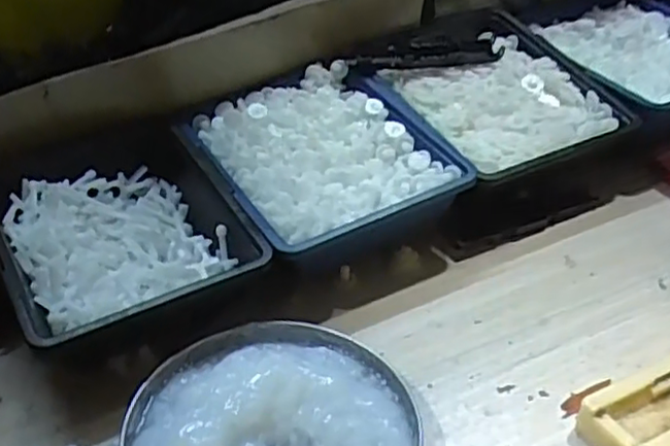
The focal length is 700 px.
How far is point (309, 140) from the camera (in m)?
0.45
